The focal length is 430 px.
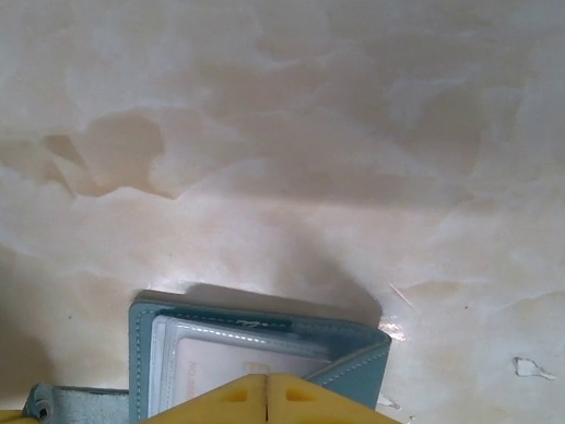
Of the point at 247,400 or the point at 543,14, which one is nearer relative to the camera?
the point at 247,400

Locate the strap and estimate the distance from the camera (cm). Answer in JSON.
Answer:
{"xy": [80, 414], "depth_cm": 15.7}

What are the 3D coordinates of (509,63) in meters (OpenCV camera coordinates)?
(0.064, -0.042, 0.125)

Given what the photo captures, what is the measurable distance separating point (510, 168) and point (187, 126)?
0.100 metres

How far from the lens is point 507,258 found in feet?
0.461

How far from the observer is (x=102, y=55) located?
13.0cm

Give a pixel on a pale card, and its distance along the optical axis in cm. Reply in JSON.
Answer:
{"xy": [216, 362], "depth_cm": 14.7}

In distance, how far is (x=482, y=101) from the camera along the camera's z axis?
12.8 centimetres

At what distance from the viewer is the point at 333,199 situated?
0.453ft

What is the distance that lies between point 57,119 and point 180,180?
0.144ft

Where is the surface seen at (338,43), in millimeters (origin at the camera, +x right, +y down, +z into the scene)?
(16, -48, 126)

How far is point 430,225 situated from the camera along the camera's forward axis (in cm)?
13.9

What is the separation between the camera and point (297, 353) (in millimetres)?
145

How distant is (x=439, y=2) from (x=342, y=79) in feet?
0.107

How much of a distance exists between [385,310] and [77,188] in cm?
11.2

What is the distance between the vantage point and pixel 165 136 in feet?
0.444

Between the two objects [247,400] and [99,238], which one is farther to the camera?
[99,238]

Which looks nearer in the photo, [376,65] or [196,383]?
[376,65]

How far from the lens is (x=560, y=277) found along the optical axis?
141 millimetres
